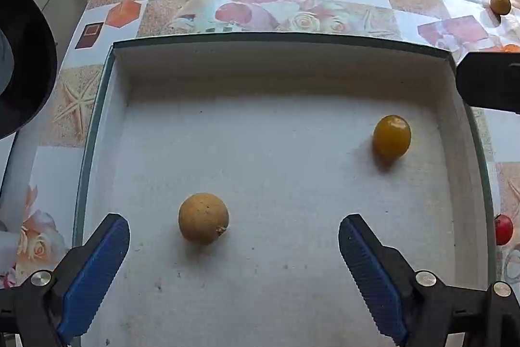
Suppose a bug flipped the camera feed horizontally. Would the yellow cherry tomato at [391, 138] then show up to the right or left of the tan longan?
left
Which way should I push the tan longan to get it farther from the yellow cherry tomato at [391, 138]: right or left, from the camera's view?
left
